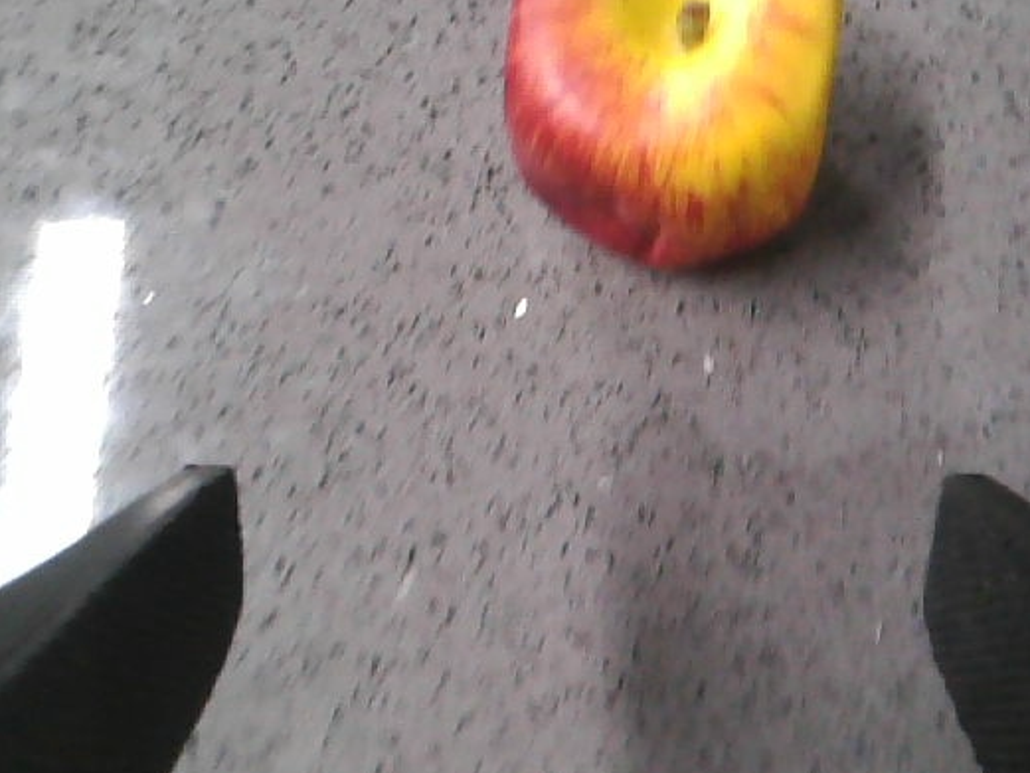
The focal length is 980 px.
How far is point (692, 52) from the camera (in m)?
0.176
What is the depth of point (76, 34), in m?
0.241
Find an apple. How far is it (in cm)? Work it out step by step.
Pixel: (679, 10)
Edges: (507, 45), (830, 92)
Size in pixels = √((830 - 507)² + (92 - 45)²) = 326 px
Real size ≈ 5.9 cm
Distance from the camera = focal length · real size / size in pixels = 980 · 5.9 / 326 = 17.7 cm
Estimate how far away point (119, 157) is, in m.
0.232
